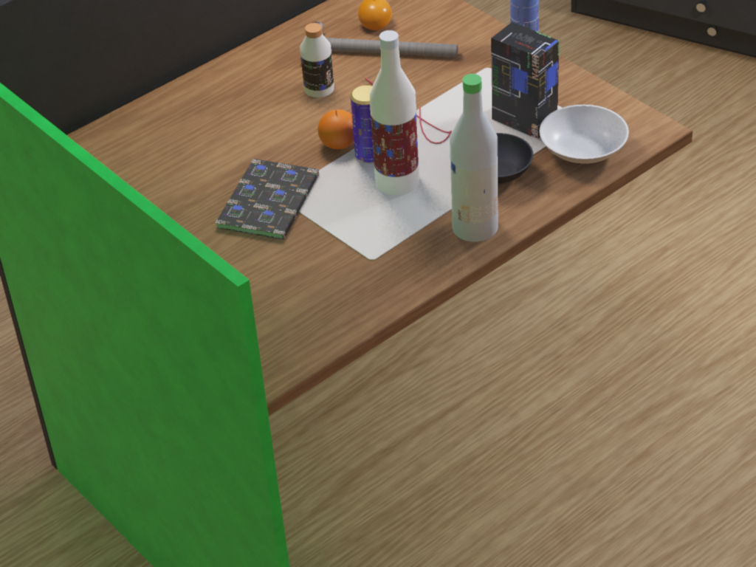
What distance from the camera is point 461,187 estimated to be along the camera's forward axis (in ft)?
9.060

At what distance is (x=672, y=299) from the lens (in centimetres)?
384.4

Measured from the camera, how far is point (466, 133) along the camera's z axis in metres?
2.698

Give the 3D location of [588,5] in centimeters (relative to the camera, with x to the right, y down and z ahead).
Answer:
(57.2, -75.4, 465.0)

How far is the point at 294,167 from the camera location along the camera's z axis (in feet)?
9.776

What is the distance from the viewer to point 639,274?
391.1 cm

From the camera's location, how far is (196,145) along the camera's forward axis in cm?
306.4

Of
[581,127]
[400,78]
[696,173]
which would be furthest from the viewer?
[696,173]

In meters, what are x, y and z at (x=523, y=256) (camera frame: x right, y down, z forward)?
(0.337, -0.063, 3.977)

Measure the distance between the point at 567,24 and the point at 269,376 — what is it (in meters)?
2.310

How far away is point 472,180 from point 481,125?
0.322 feet

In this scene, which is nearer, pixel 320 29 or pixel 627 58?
pixel 320 29

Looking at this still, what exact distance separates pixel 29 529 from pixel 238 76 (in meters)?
1.015

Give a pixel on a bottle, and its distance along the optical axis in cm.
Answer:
(317, 63), 309.9 cm

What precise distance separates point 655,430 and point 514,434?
0.291 m

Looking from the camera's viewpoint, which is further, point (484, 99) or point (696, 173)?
point (696, 173)

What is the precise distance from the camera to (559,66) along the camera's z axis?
3183mm

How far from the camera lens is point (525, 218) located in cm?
286.8

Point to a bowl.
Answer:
(584, 133)
